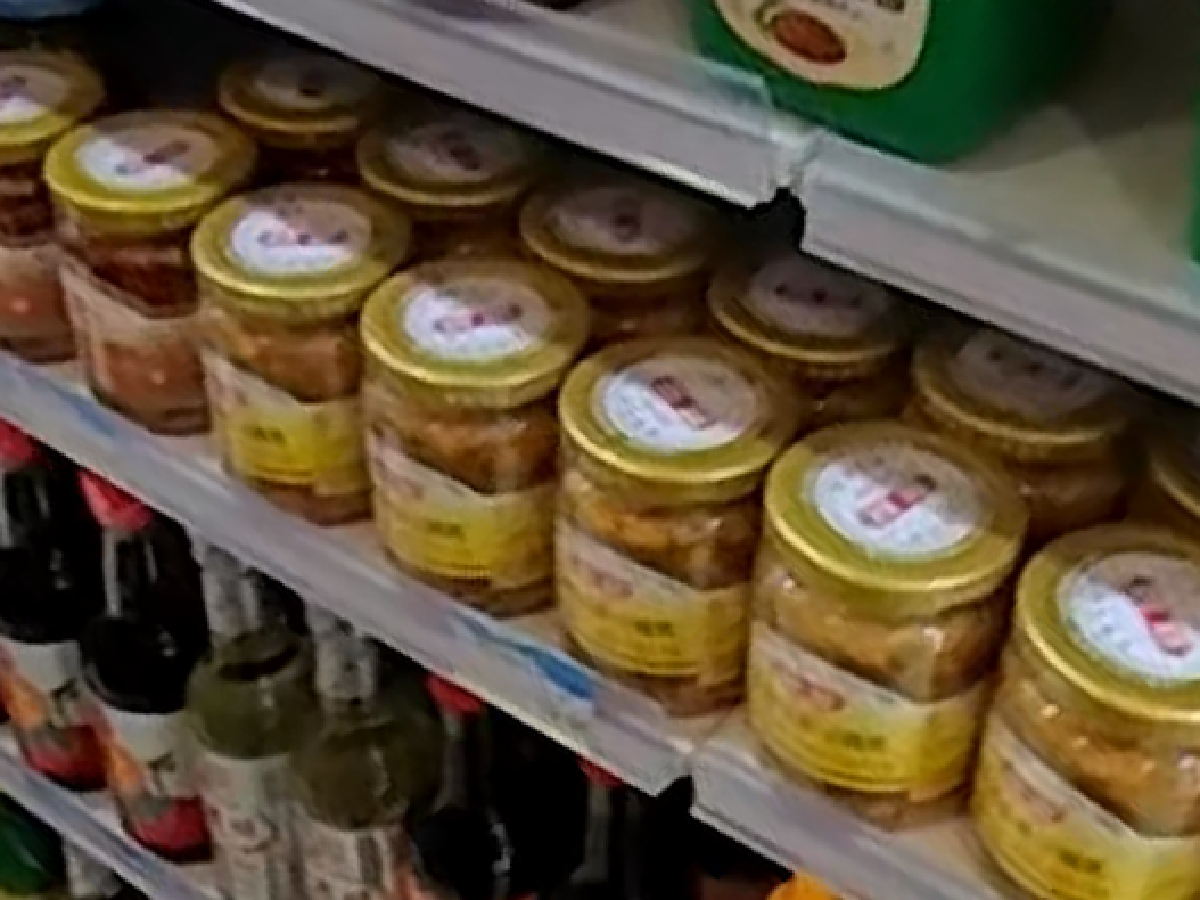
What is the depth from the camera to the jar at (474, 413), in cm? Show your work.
Opposite edges: (498, 255), (450, 597)
Actual size across the view ≈ 10.2 cm
Apparent size = √((498 − 450)² + (597 − 255)²) = 345 px
Focal length ≈ 1760 px
Distance = focal length × actual size / apparent size = 1760 × 10.2 / 345 = 52.0 cm
